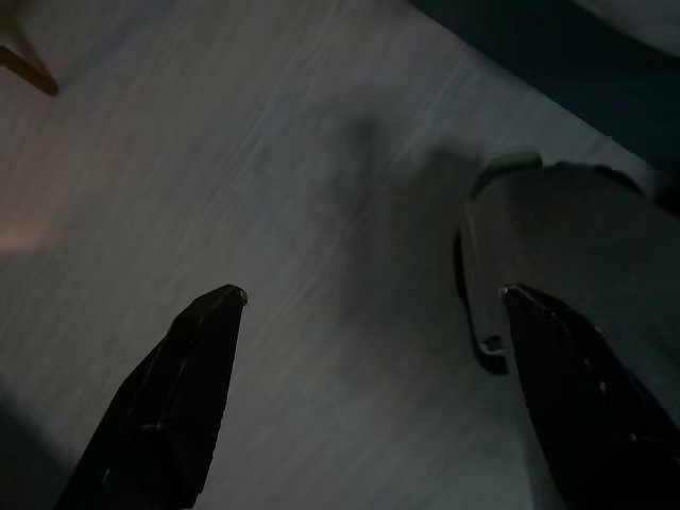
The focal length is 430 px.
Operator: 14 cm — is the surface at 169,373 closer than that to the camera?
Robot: yes
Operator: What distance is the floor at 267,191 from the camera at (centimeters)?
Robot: Its depth is about 56.5 cm.
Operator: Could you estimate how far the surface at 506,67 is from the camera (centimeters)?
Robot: The depth is 52.2 cm.
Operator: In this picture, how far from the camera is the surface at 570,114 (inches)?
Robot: 19.4 in or so.
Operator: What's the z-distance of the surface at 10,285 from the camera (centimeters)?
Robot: I'd estimate 68.6 cm.
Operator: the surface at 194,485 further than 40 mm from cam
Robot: yes
